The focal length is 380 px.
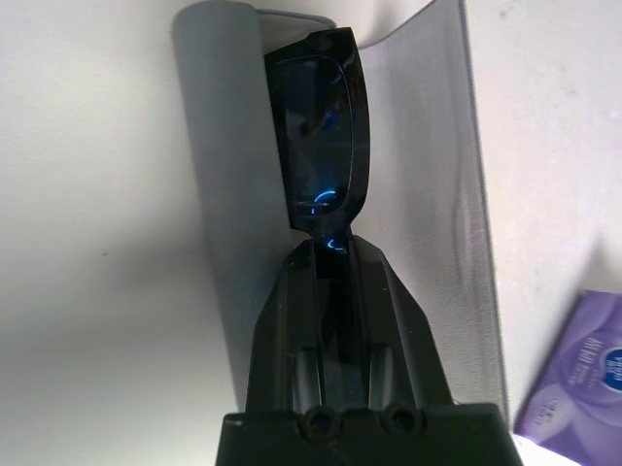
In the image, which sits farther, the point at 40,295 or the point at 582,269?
the point at 582,269

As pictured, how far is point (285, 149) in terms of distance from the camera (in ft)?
0.402

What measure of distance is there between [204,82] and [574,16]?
0.825ft

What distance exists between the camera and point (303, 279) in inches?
4.22

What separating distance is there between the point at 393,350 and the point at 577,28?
0.273 m

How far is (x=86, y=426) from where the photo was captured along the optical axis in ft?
0.356

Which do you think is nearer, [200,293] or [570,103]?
[200,293]

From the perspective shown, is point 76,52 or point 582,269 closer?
point 76,52

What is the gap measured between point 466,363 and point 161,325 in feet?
0.491

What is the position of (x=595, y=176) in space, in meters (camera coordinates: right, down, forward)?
(0.195, -0.038, 0.255)

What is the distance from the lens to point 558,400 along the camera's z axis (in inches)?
8.68

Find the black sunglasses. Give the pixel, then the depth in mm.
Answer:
[321,126], 122 mm

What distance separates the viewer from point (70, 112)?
4.18 inches

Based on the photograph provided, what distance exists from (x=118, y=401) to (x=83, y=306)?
0.031 metres

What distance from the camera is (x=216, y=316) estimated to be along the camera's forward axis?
127mm

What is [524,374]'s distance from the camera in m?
0.218

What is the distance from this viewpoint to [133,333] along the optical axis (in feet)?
0.376

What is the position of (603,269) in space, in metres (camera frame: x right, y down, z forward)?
(0.205, 0.025, 0.262)
